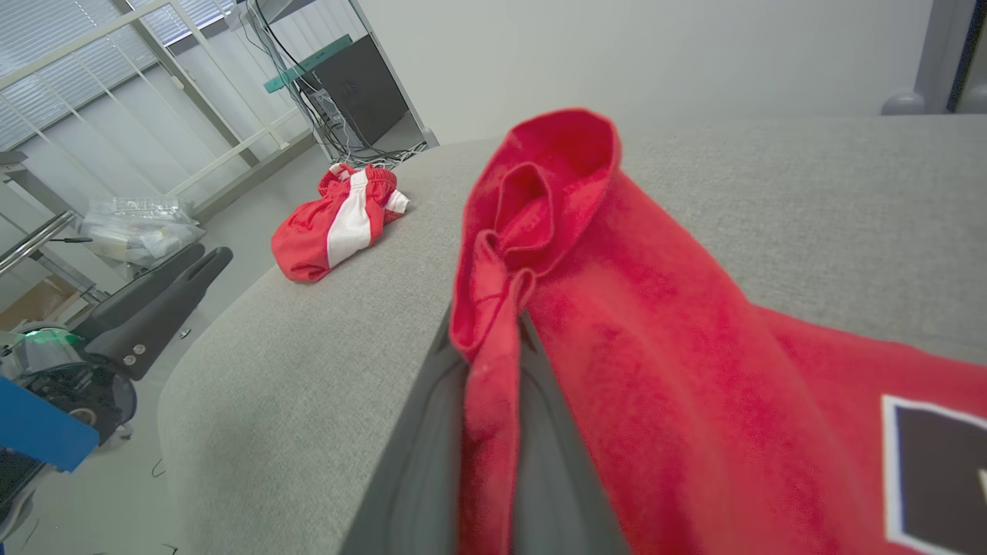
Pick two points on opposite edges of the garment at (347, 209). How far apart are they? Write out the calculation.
Physical size ~ 14.7 cm
Endpoints: (283, 272), (388, 170)
Apparent size = sqrt((388 - 283)**2 + (272 - 170)**2) = 146 px
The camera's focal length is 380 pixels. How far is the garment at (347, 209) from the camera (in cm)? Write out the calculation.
Distance = focal length * physical size / apparent size = 380 * 14.7 / 146 = 38.3 cm
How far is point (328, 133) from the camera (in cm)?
185.9
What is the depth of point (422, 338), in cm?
24.3
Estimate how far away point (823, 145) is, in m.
0.24
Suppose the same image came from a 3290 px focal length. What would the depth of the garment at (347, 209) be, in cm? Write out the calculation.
Distance = focal length * physical size / apparent size = 3290 * 14.7 / 146 = 331.3 cm
